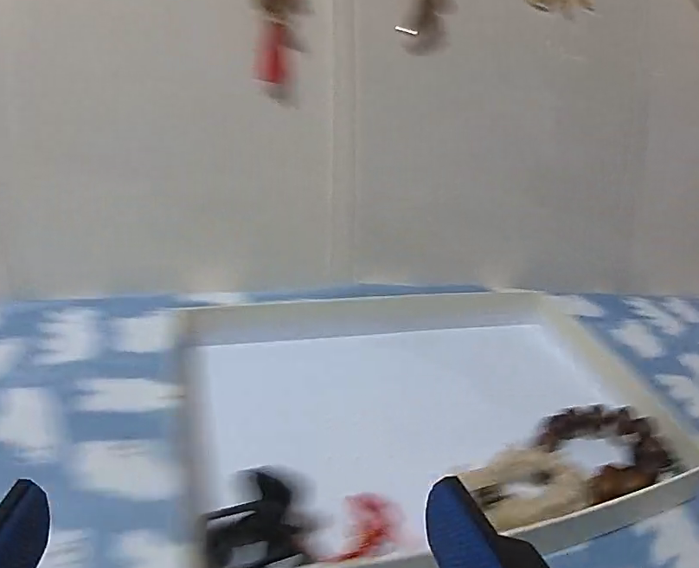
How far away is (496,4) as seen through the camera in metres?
0.461

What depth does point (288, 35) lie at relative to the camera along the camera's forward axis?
1.412 ft

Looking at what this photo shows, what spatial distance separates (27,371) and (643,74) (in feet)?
2.321

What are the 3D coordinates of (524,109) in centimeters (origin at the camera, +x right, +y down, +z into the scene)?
(18.5, -17.9, 50.9)

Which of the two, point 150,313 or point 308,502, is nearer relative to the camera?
point 308,502

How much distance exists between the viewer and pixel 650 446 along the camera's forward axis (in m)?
0.295

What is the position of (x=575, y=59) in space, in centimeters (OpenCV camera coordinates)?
(25.4, -24.3, 50.6)

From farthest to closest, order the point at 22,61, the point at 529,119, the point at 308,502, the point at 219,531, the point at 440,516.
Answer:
the point at 529,119
the point at 22,61
the point at 308,502
the point at 219,531
the point at 440,516

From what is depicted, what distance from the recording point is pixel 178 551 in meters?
0.226

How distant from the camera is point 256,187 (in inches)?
18.65

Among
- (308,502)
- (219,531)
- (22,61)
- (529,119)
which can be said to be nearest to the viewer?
(219,531)

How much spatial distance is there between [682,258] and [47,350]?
779 millimetres

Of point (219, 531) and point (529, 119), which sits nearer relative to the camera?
point (219, 531)

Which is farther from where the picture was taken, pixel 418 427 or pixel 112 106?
pixel 112 106

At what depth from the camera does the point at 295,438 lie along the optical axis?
0.318 metres

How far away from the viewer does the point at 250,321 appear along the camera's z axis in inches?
16.00

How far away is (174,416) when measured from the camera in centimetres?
31.9

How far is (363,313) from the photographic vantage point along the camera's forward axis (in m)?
0.434

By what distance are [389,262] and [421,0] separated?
0.842 feet

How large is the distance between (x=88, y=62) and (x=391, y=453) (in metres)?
0.390

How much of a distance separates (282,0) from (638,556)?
0.480 meters

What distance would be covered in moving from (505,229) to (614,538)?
354mm

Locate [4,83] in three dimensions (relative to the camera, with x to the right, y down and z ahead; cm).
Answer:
(-28.8, -18.8, 37.3)
